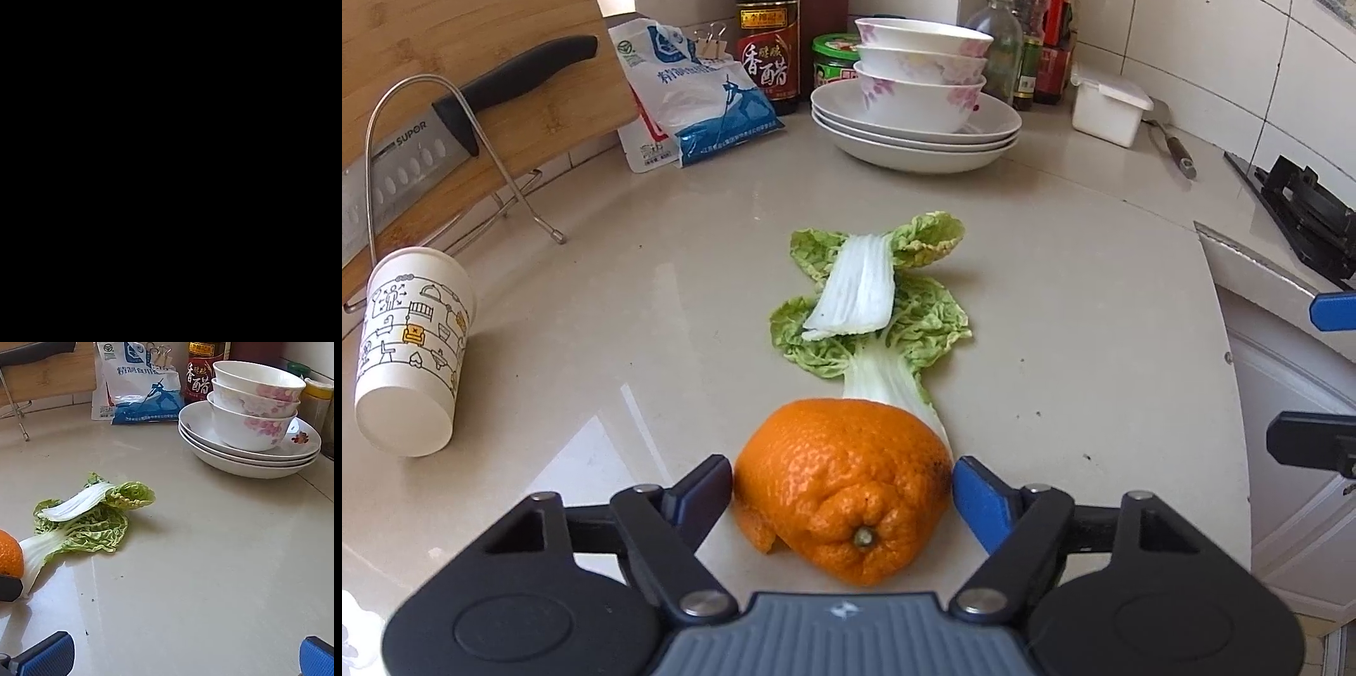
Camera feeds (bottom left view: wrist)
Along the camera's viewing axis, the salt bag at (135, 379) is 51 cm out.
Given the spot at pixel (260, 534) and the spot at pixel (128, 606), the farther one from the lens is the spot at pixel (260, 534).
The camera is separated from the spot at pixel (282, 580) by 28 cm.
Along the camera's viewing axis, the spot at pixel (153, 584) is 27 cm out.
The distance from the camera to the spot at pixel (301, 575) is 28 cm.
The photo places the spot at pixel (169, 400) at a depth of 52 cm.
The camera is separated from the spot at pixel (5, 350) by 42 cm.
